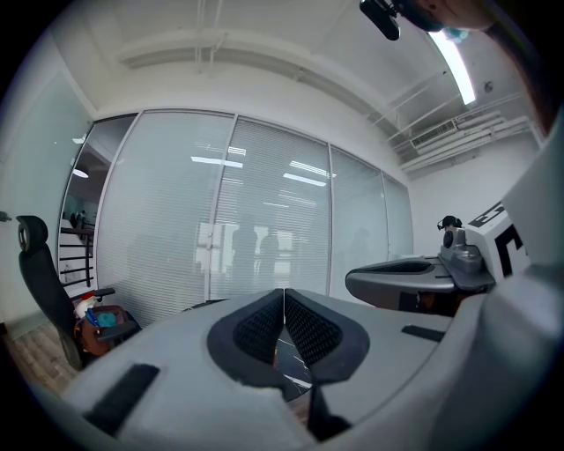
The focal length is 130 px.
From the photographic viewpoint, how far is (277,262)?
107.2 centimetres

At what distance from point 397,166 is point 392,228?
145.7 centimetres

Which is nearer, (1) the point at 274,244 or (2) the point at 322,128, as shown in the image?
(1) the point at 274,244

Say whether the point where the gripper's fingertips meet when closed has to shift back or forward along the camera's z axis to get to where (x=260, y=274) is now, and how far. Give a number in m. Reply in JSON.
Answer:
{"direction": "forward", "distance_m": 0.904}

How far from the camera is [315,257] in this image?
119.6 cm

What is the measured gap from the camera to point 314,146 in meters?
1.373

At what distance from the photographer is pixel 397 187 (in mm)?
1899

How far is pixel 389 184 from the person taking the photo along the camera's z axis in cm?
181.7

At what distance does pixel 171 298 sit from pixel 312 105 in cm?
265.7

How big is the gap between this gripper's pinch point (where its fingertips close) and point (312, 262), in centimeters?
114.4

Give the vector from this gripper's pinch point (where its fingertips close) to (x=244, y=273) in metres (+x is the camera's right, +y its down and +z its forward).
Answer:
(-0.299, 0.333, 0.864)

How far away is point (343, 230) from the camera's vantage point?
4.392 ft

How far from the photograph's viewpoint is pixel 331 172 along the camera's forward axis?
4.541 feet

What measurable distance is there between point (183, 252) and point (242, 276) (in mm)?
482

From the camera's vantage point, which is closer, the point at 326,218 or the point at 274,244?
the point at 274,244

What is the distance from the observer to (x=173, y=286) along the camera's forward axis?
775 millimetres

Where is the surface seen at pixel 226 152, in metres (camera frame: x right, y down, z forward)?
(-0.485, -0.625, 1.037)

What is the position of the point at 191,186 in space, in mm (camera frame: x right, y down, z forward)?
(-714, -297, 911)

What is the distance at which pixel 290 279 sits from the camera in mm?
1091

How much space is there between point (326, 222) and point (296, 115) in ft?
4.347

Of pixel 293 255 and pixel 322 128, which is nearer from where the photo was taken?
pixel 293 255

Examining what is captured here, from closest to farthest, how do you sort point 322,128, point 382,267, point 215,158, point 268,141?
1. point 382,267
2. point 215,158
3. point 268,141
4. point 322,128

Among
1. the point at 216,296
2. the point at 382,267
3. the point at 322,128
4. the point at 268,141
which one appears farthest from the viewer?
the point at 322,128

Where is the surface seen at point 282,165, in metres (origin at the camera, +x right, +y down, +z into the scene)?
(0.003, -0.561, 1.203)

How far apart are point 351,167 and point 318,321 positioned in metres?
1.859

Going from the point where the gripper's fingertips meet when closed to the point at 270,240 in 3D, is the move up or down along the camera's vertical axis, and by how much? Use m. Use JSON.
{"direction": "down", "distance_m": 0.087}

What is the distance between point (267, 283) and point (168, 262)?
784 millimetres
